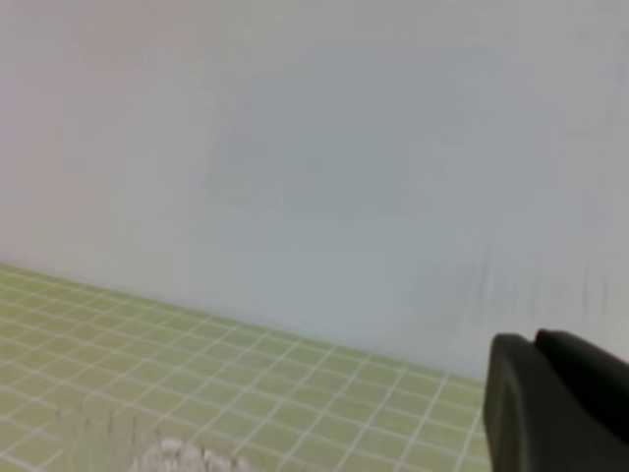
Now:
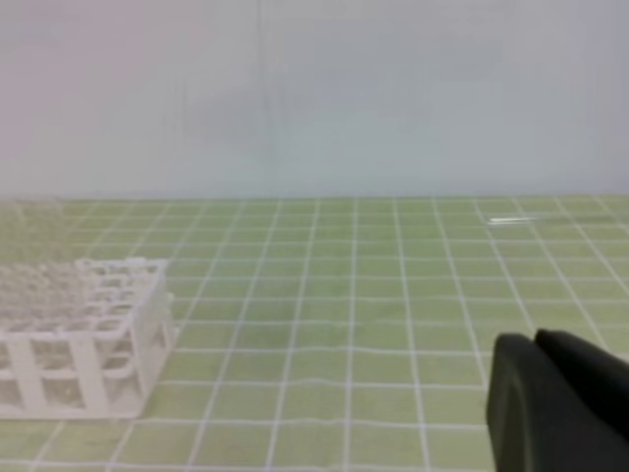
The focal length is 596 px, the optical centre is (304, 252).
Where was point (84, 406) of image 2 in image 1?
out of view
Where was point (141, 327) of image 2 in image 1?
out of view
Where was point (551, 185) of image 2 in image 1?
out of view
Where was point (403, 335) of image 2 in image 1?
out of view
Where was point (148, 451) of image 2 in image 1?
out of view
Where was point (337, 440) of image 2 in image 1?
out of view
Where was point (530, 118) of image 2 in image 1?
out of view
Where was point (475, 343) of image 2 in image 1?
out of view
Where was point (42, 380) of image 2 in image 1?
out of view
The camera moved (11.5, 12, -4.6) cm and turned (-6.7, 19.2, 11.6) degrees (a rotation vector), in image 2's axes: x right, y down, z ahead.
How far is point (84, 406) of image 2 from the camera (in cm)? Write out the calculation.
Same point in image 1: out of view, so can't triangulate
Estimated depth ≈ 39.6 cm
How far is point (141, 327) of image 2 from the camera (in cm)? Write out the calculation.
Same point in image 1: out of view, so can't triangulate
Estimated depth ≈ 40.1 cm
